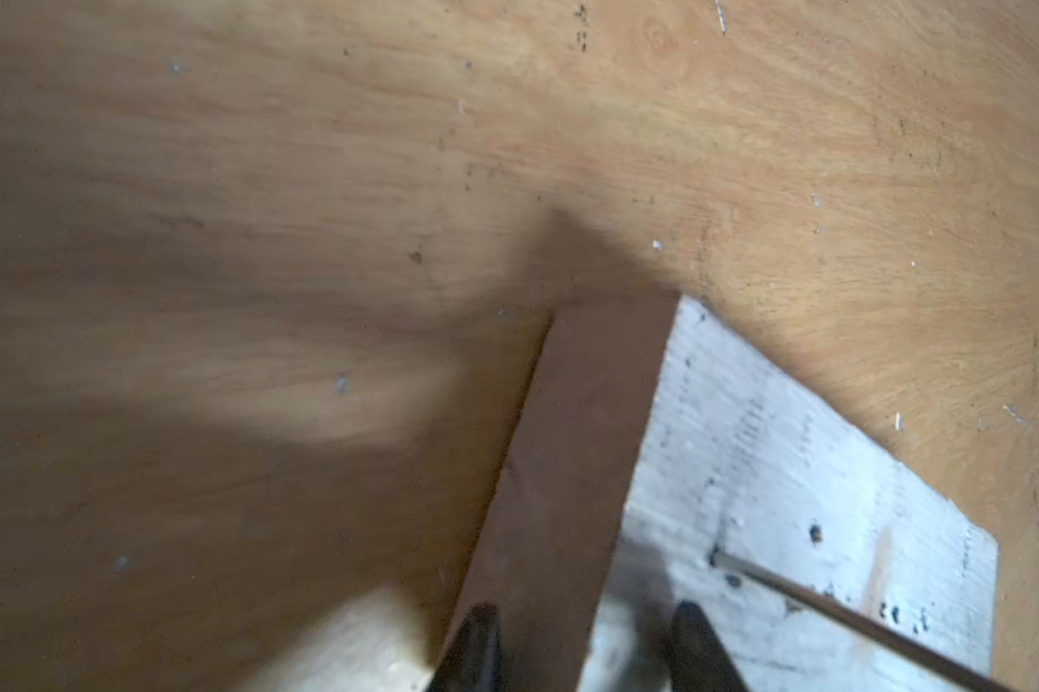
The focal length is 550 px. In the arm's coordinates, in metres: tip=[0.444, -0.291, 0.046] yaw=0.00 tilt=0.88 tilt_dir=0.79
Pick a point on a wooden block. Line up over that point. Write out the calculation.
Wooden block: pixel (678, 451)
Where the gripper would land: (572, 627)
Offset right in the image ≈ 0.017 m
Offset up in the image ≈ 0.027 m
Image right, in the arm's axes = (cos(yaw), sin(yaw)) = (cos(0.00), sin(0.00)) = (1.000, 0.000)
Image up, in the arm's axes = (-sin(yaw), cos(yaw)) = (0.000, 1.000)
Move = offset right · image right + offset up · image up = 0.017 · (1.000, 0.000) + 0.027 · (0.000, 1.000) = (0.017, 0.027) m
Goal = tip + move = (0.444, -0.291) + (0.017, 0.027) = (0.461, -0.264) m
Length of the move = √(0.017² + 0.027²) = 0.032 m
Lined up before moving (within 0.02 m)? 0.032 ≥ 0.02, so no
